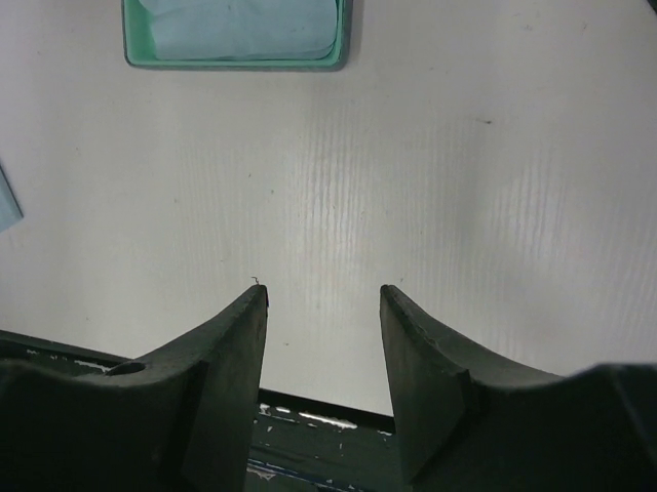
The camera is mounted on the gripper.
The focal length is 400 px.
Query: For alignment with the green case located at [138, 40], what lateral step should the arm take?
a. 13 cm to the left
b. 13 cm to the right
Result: a.
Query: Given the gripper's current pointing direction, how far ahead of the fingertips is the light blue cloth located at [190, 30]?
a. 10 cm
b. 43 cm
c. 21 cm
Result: c.
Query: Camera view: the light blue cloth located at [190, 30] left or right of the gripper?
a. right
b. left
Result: b.
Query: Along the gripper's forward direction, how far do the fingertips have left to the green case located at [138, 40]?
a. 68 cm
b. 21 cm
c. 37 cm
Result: b.
